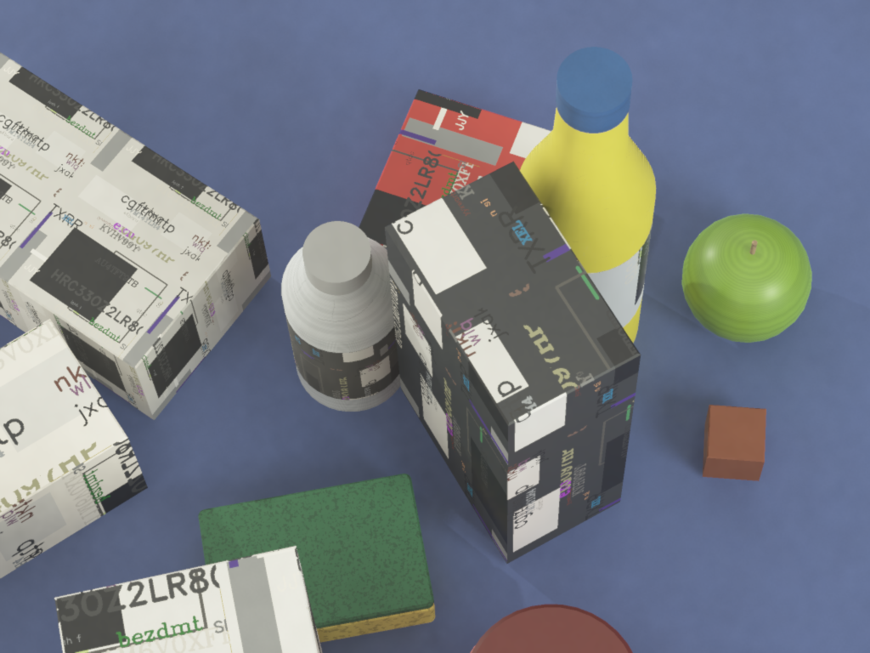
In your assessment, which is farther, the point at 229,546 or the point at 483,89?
the point at 483,89

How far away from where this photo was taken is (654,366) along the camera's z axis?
1.120 metres

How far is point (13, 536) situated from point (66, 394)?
0.226 feet

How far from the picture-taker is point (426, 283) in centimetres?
94.7

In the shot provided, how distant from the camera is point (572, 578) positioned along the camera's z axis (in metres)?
1.078

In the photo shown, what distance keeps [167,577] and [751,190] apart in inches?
15.47

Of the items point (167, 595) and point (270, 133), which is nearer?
point (167, 595)

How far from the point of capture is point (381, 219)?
3.688 feet

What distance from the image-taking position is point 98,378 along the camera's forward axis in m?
1.118

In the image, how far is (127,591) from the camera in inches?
36.07

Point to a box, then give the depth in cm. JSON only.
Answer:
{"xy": [511, 360], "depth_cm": 93.2}

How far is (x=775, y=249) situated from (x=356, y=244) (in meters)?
0.203

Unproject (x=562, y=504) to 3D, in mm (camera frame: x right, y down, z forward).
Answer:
(58, 80, 1048)

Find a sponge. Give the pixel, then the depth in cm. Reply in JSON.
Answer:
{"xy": [338, 551], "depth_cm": 105.6}

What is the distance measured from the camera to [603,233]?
0.987 meters

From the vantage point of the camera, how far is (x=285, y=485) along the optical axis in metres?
1.100

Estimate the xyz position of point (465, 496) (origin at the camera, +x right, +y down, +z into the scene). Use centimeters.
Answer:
(1.4, 8.0, 109.6)

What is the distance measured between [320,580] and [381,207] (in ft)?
0.624

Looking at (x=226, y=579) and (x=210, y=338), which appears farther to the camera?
(x=210, y=338)
